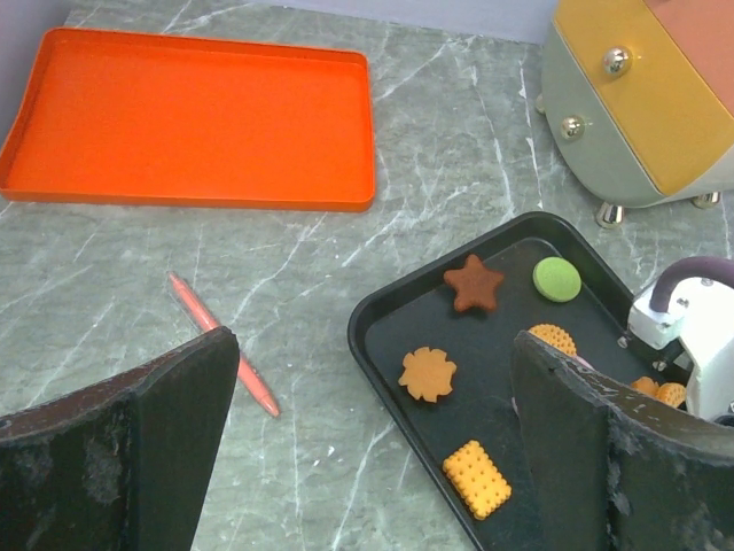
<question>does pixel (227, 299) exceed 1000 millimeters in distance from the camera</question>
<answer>nope</answer>
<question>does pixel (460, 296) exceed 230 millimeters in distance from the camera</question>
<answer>yep</answer>
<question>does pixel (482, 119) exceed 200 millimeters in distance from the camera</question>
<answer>yep</answer>
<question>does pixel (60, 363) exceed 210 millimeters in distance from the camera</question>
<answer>yep</answer>
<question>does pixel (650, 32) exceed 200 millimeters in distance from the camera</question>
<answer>yep</answer>
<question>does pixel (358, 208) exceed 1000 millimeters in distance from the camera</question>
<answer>nope</answer>
